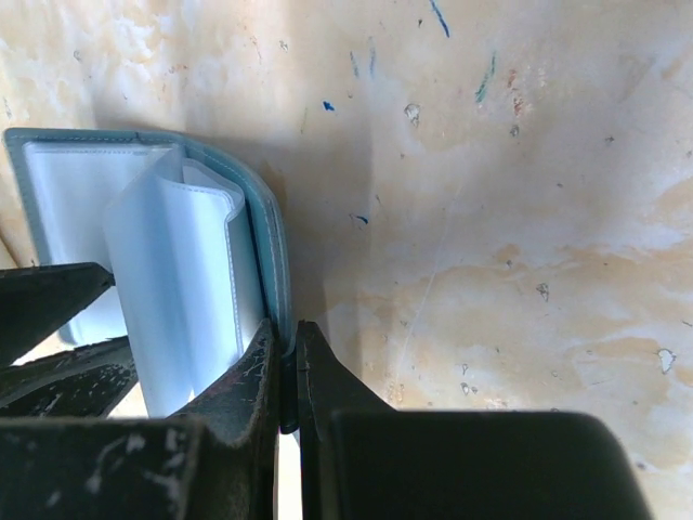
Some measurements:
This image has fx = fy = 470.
[INFO] point (x=249, y=37) distance from viewpoint (metres): 0.139
[INFO] additional distance point (x=217, y=106) beyond point (x=545, y=379) (metres): 0.023
[INFO] line length point (x=282, y=22) to point (x=249, y=37) (metres): 0.013
[INFO] dist point (x=193, y=288) to point (x=247, y=312) (metres): 0.021
[INFO] point (x=282, y=22) depth estimate (metres): 0.132
